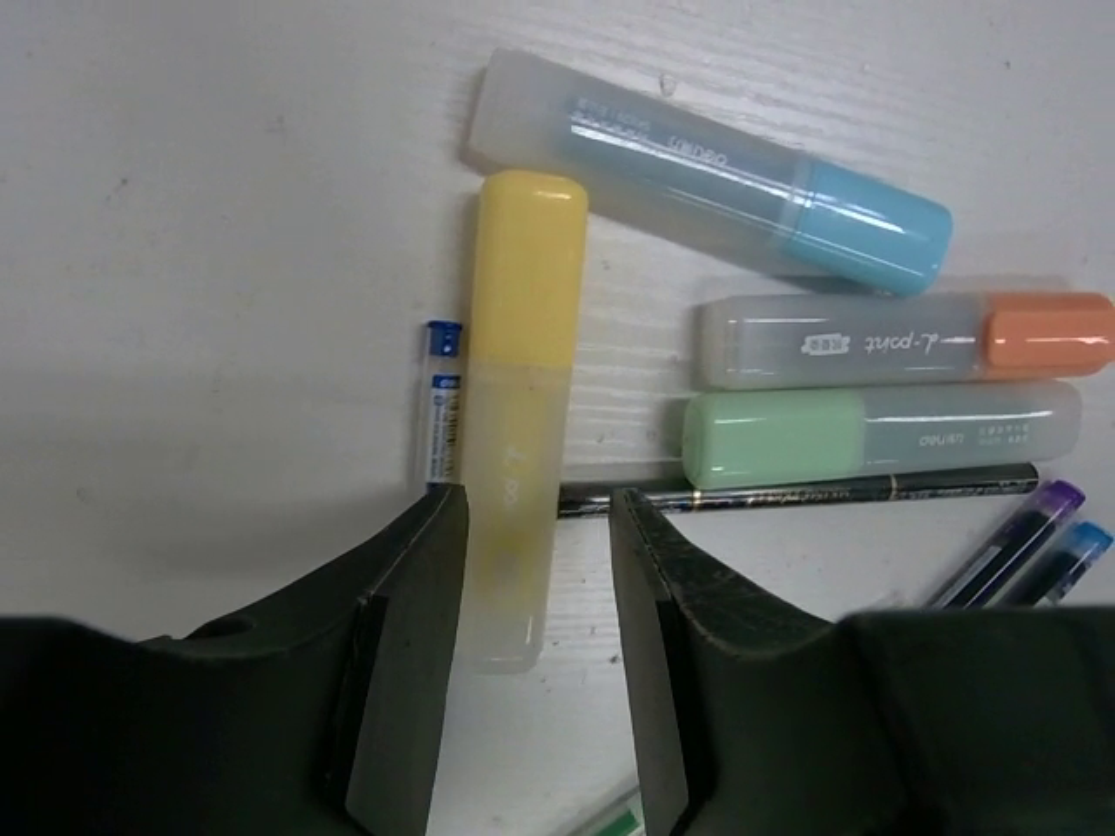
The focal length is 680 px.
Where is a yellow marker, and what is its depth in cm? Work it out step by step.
Pixel: (520, 331)
Edges: (485, 669), (538, 175)
Size in pixels = √((538 - 485)² + (669 - 175)²) = 497 px
Real size ≈ 11.8 cm
Distance = focal length · real size / size in pixels = 680 · 11.8 / 497 = 16.1 cm
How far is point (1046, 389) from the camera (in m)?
0.188
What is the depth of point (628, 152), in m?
0.149
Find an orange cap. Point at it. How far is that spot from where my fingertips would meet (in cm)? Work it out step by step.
Where the fingertips would meet: pixel (535, 502), depth ≈ 14.9 cm
Orange cap: pixel (1042, 335), depth ≈ 17.6 cm
Ahead = object depth - fingertip depth = 17.6 - 14.9 = 2.7 cm
Right of the fingertips ≈ 13.1 cm
Down from the fingertips ≈ -4.0 cm
Distance = √(ahead² + right² + down²) = √(2.7² + 13.1² + (-4.0)²) = 14.0 cm
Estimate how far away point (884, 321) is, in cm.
16.9
